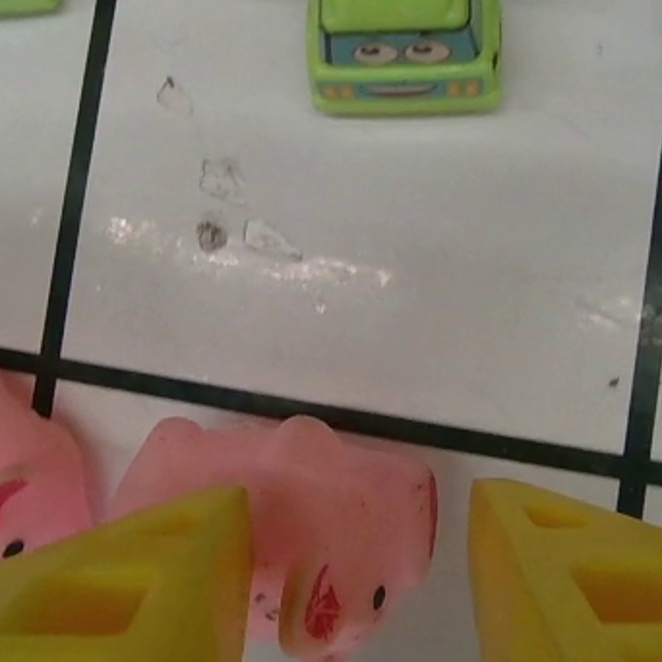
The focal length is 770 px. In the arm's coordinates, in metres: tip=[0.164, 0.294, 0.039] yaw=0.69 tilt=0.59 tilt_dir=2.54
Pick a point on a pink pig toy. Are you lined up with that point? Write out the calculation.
Pink pig toy: pixel (345, 515)
Where the gripper would land: (380, 491)
Error right in the image: about -0.005 m
Error up in the image: about -0.003 m
Image right, in the arm's axes = (cos(yaw), sin(yaw)) = (cos(0.69), sin(0.69)) = (0.771, 0.637)
Image up, in the arm's axes = (-sin(yaw), cos(yaw)) = (-0.637, 0.771)
Move = error right * image right + error up * image up = -0.005 * (0.771, 0.637) + (-0.003) * (-0.637, 0.771) = (-0.002, -0.005) m
Goal = tip + move = (0.164, 0.294) + (-0.002, -0.005) = (0.162, 0.289) m
Distance to move = sqrt((-0.002)^2 + (-0.005)^2) = 0.005 m
Lined up (within 0.02 m)? 0.005 < 0.02, so yes
